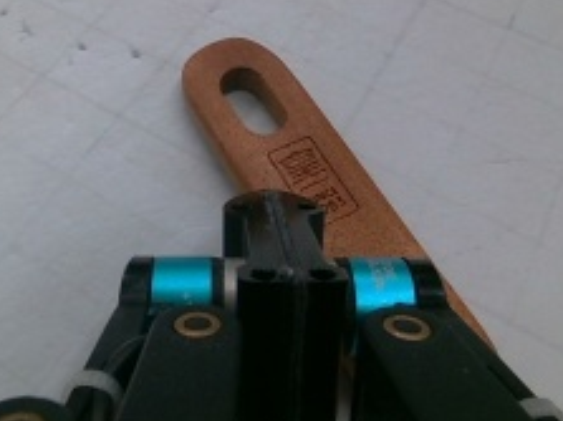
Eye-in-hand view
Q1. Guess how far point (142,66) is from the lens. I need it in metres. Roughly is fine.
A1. 0.13 m.

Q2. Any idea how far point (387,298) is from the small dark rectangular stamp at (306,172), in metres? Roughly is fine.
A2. 0.04 m.

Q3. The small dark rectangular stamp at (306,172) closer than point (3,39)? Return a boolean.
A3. True

